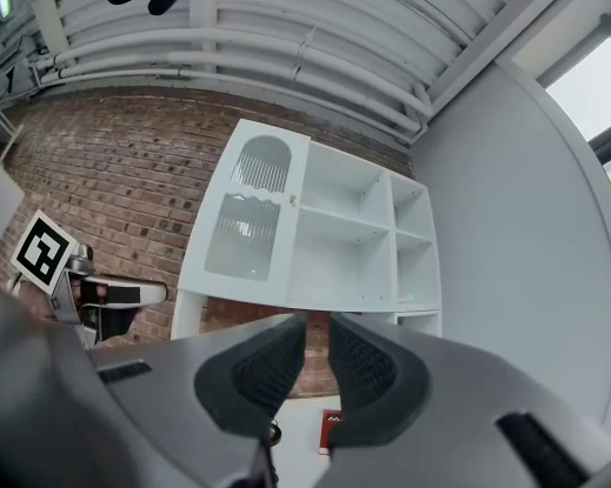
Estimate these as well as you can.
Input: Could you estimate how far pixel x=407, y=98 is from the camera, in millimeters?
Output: Roughly 843 millimeters
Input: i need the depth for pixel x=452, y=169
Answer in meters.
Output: Roughly 0.935 meters
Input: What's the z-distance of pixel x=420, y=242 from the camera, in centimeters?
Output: Roughly 79.2 centimeters
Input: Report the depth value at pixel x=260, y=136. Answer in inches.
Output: Roughly 23.8 inches
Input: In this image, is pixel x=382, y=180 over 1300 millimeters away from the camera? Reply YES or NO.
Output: NO
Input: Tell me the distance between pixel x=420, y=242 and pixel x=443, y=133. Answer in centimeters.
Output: Roughly 101.2 centimeters
